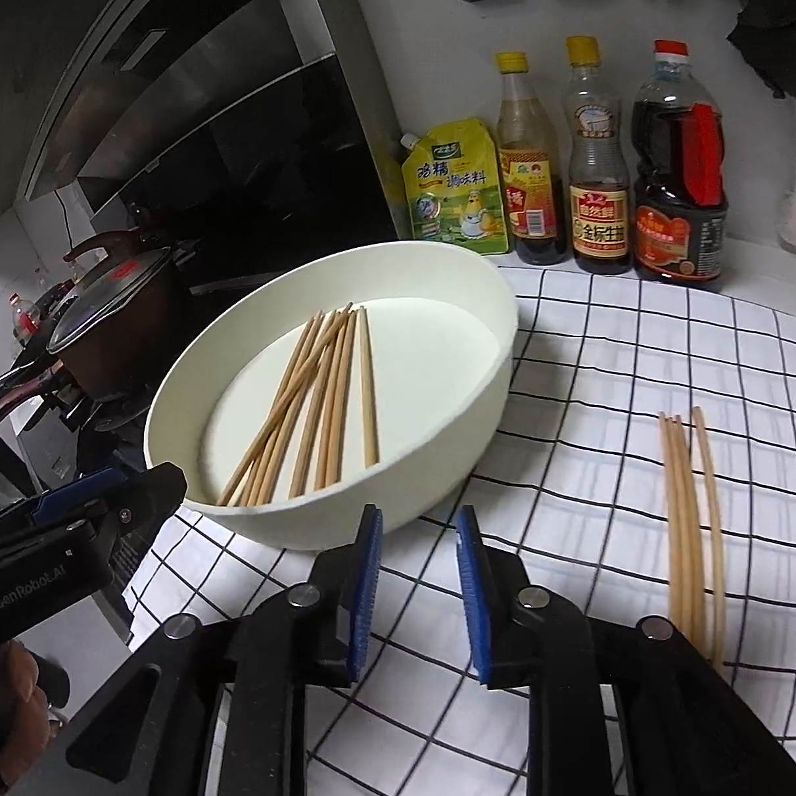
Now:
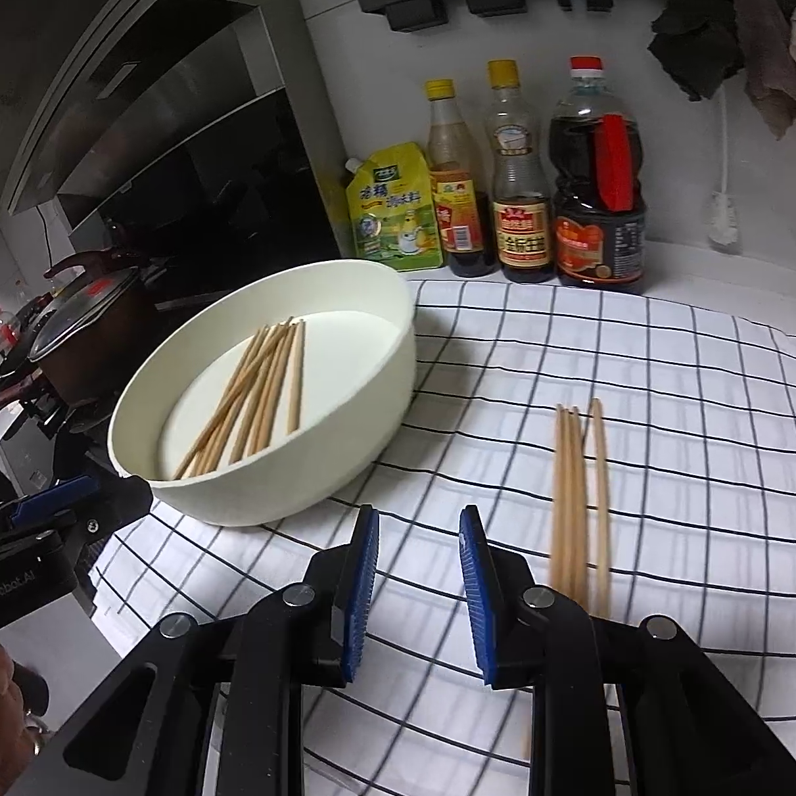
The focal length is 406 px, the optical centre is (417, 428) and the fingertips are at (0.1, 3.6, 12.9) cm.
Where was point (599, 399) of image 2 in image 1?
[699, 407]
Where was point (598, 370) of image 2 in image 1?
[693, 374]
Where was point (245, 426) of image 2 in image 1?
[310, 429]
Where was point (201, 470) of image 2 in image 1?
[259, 481]
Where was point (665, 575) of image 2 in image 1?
[772, 598]
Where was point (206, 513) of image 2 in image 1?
[265, 532]
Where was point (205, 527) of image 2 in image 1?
[264, 548]
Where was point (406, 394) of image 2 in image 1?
[501, 397]
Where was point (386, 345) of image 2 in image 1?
[467, 338]
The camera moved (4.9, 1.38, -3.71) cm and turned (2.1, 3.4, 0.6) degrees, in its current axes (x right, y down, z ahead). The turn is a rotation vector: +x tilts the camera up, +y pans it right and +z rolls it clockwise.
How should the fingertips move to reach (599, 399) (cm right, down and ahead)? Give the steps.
In image 1: (699, 407)
Lens distortion: too large to triangulate
Depth ≈ 29.3 cm
Right of the camera ≈ 14.1 cm
Down from the camera ≈ -2.2 cm
From the fingertips = (right, down, depth) − fingertips = (14.1, -2.2, 29.3) − (0.1, 3.6, 12.9) = (14.0, -5.8, 16.4) cm
Would the fingertips close on that exact spot? no
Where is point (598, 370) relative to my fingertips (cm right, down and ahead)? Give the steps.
In image 1: (693, 374)
Lens distortion: too large to triangulate
Depth ≈ 31.5 cm
Right of the camera ≈ 15.2 cm
Down from the camera ≈ -4.9 cm
From the fingertips = (right, down, depth) − fingertips = (15.2, -4.9, 31.5) − (0.1, 3.6, 12.9) = (15.1, -8.5, 18.6) cm
Would the fingertips close on that exact spot? no
